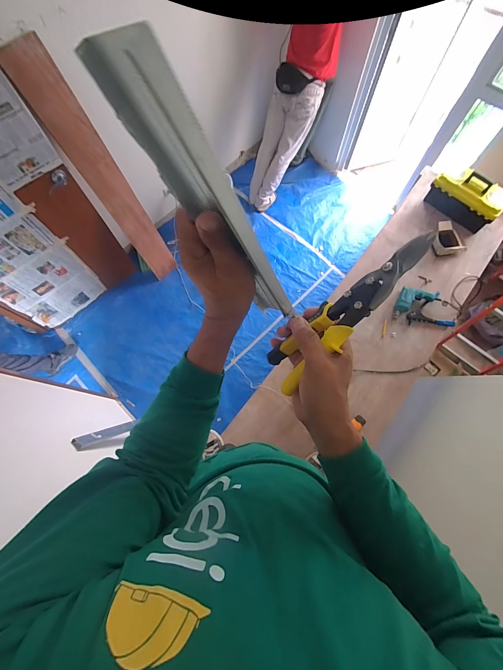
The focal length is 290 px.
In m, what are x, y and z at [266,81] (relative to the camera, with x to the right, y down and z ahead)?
(0.105, -1.828, 2.091)

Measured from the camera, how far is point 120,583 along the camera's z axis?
0.668 ft

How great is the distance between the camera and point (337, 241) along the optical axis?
2.51 m

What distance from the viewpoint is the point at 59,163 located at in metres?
1.42

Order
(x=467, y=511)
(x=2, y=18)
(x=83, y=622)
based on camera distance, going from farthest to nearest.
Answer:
(x=467, y=511), (x=2, y=18), (x=83, y=622)

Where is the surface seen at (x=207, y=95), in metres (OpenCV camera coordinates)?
(-0.319, -1.724, 2.090)

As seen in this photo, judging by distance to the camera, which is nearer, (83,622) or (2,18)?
(83,622)

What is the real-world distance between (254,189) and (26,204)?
5.319 ft

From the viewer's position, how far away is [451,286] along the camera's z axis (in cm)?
161.8

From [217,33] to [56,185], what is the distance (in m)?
1.41

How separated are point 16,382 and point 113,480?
3.370ft

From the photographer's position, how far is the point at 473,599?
0.29 metres

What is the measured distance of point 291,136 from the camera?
2145 mm

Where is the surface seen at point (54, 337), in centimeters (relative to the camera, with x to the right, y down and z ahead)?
(-154.1, 1.7, 227.3)

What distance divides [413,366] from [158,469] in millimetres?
1483

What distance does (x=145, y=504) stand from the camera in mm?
316

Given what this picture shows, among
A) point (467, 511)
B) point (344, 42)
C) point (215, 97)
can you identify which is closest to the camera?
point (467, 511)

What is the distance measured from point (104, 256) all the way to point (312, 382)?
7.146ft

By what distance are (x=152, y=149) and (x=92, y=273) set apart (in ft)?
7.27

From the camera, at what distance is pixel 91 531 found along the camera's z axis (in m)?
0.26

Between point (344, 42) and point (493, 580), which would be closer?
point (493, 580)

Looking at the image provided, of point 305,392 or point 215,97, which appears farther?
point 215,97

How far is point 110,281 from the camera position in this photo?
2.29 m
